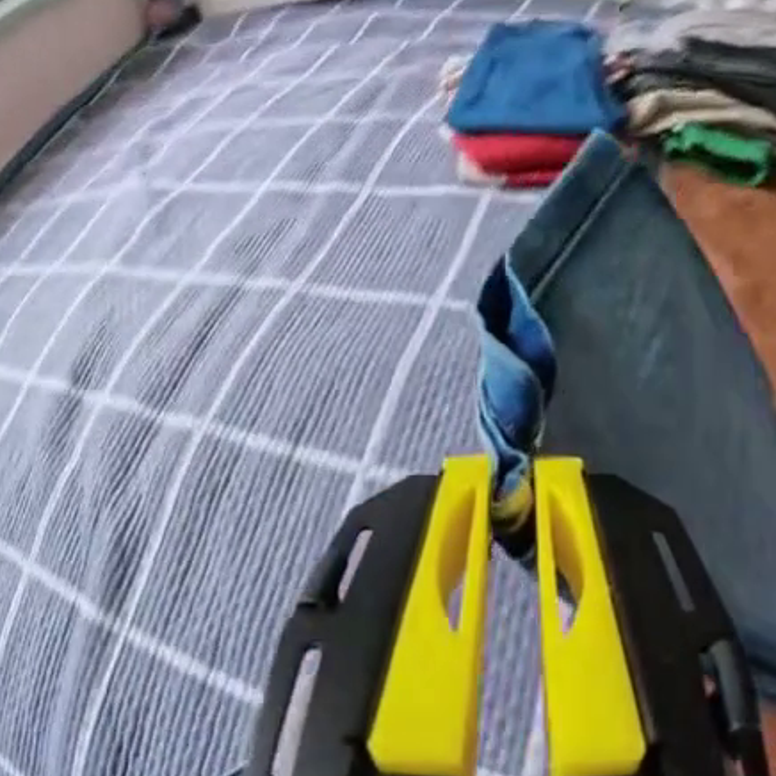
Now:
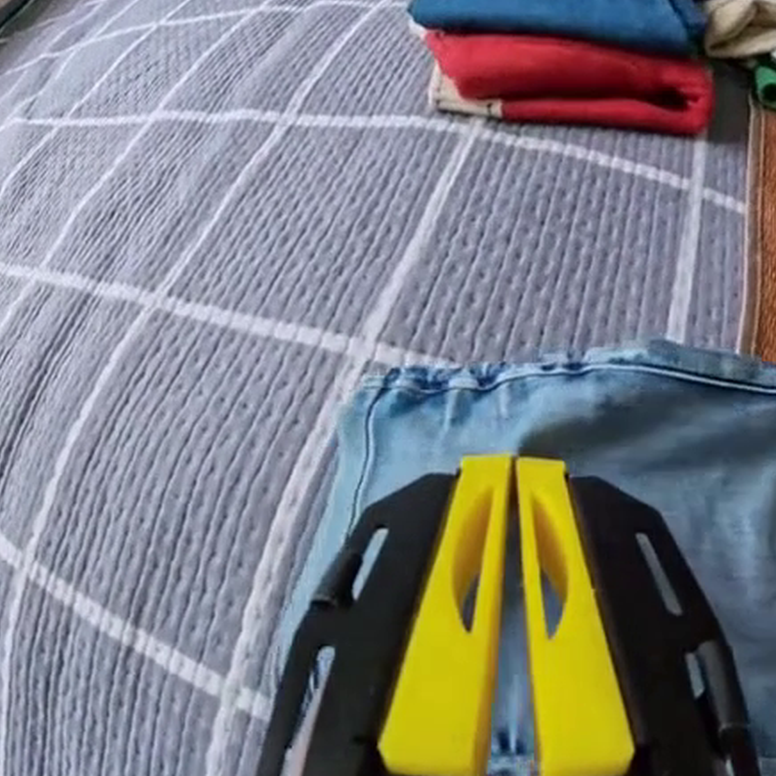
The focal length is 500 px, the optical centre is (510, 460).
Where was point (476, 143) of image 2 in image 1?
[491, 200]
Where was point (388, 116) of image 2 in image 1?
[435, 186]
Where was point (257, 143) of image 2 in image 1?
[348, 203]
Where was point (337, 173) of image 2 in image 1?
[407, 219]
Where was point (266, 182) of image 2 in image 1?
[360, 225]
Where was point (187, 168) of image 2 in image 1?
[300, 218]
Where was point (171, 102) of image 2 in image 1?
[276, 177]
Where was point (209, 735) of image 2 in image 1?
[342, 504]
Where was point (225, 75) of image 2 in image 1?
[314, 161]
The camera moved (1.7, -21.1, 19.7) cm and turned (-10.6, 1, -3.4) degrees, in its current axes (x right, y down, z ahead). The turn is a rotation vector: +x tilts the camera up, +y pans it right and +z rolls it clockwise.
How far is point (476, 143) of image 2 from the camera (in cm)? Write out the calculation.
Match in image 1: (491, 200)
Lens distortion: too large to triangulate
Depth by eye ≈ 37.2 cm
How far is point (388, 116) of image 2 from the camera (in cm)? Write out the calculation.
Match in image 1: (435, 186)
Lens distortion: too large to triangulate
Depth by eye ≈ 38.5 cm
